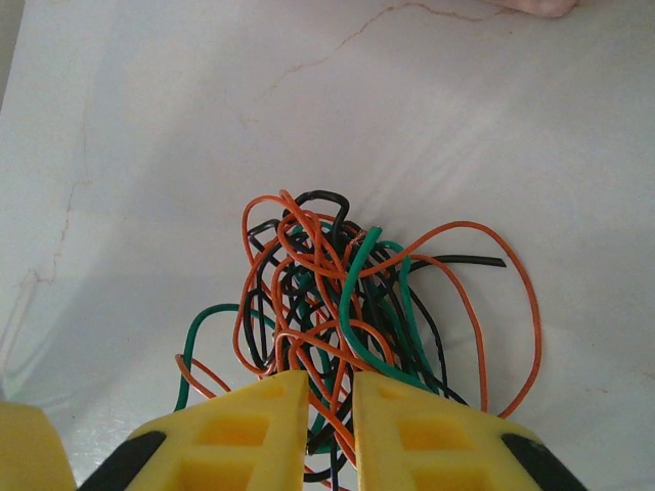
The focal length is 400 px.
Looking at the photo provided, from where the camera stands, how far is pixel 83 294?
11.51 inches

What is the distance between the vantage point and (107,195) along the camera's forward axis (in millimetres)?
278

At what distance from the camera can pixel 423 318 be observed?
0.476ft

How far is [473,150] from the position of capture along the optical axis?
0.14m

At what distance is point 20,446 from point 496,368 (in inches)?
5.02

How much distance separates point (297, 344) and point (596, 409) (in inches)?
3.49

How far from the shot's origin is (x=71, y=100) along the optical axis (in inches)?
12.51

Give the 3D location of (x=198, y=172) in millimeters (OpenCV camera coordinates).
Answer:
(-70, -40, 222)

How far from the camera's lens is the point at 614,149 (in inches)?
4.52

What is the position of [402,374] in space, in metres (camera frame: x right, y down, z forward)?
(0.022, 0.036, 0.113)

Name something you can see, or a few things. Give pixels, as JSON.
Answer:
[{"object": "cables", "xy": [348, 297]}]

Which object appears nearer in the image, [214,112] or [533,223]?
[533,223]

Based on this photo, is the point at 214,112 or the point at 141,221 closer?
the point at 214,112

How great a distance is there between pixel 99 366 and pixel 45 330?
93 millimetres

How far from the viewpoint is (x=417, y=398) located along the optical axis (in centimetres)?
7.6

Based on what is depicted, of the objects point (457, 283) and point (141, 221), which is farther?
point (141, 221)

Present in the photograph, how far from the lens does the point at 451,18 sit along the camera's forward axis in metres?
0.14

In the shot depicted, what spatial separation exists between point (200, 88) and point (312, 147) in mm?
92
